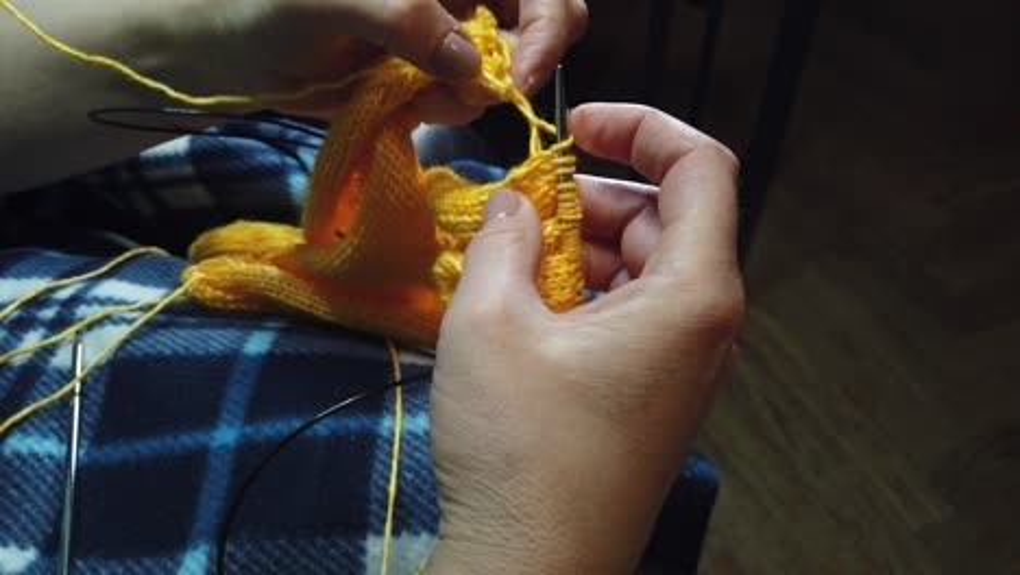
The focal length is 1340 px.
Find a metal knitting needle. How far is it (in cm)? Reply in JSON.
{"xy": [561, 105], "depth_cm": 44.0}
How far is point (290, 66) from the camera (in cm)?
46.2
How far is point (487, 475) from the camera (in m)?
0.385
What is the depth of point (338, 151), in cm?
46.5
